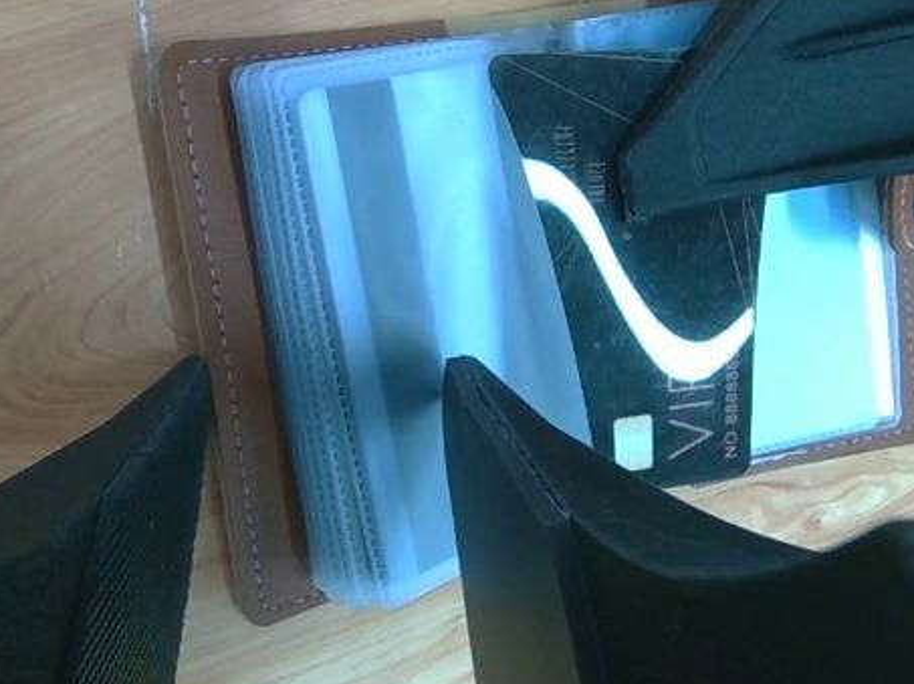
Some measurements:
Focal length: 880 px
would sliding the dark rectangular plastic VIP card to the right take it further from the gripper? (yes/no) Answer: Yes.
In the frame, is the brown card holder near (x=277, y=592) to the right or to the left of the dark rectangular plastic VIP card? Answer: Left.
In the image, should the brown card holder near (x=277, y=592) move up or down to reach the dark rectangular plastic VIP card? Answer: Up.
